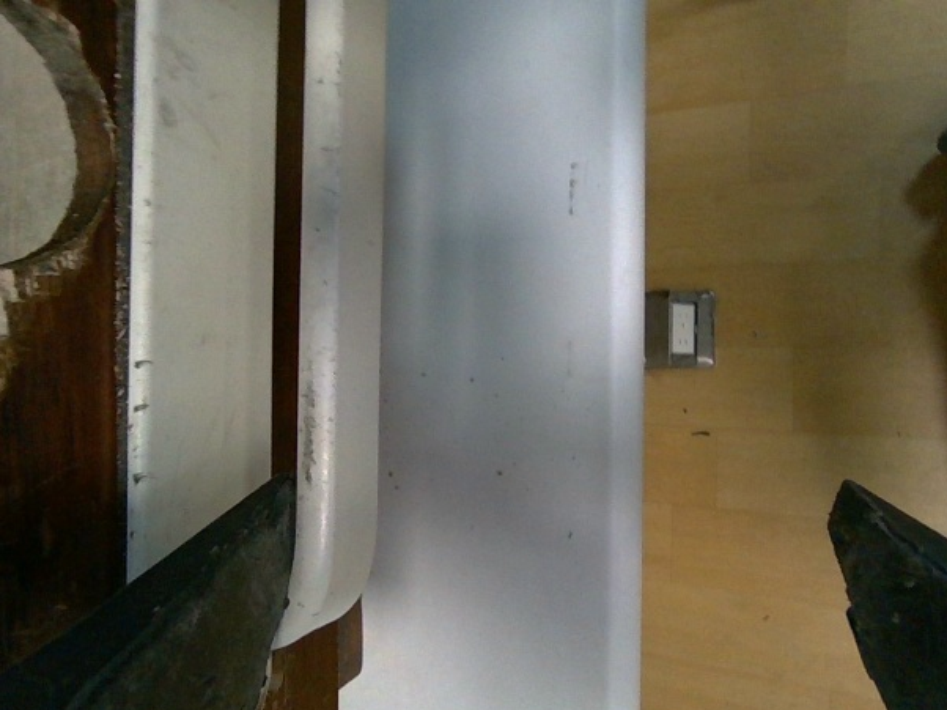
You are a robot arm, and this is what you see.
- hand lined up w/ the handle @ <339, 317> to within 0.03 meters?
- No
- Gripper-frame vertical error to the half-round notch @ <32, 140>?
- Up 0.052 meters
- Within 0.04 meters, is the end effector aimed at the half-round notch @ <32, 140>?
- No
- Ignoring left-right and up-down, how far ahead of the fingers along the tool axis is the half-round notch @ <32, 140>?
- Approximately 0.023 meters
